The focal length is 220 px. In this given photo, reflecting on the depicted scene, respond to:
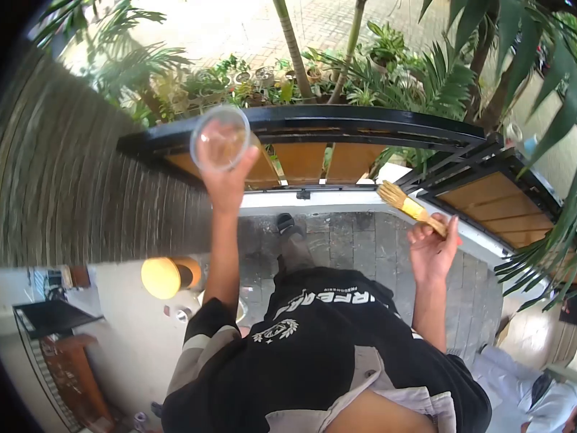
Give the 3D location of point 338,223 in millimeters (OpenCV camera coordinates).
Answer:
(322, 46, 1418)

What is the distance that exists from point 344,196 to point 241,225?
77.4 cm

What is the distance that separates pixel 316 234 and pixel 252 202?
484 millimetres

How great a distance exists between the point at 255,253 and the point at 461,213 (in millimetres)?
1272

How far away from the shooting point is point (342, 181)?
98.7cm

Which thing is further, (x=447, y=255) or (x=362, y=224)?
(x=362, y=224)

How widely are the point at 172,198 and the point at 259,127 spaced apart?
52.8cm

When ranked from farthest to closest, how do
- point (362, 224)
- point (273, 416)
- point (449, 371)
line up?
point (362, 224) > point (449, 371) > point (273, 416)

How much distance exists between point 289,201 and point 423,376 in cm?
103.6

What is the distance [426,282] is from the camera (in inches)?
12.13

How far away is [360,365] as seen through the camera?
16.9 centimetres

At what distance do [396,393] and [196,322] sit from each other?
0.322 metres

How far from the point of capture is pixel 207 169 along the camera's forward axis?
29.5 cm

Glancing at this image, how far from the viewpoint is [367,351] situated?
0.187 m

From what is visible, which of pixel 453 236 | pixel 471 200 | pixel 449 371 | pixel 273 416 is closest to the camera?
pixel 273 416

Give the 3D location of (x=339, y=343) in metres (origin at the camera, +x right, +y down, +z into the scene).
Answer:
(0.051, 0.134, 0.201)

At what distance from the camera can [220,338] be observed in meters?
0.240

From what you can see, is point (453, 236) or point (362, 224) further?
point (362, 224)

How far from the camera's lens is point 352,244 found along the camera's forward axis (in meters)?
1.378

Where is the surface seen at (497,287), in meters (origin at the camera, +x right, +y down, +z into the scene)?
(1.956, 0.674, 1.305)

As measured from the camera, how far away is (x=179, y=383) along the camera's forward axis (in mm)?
163

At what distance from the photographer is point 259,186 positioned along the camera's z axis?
96.5 centimetres
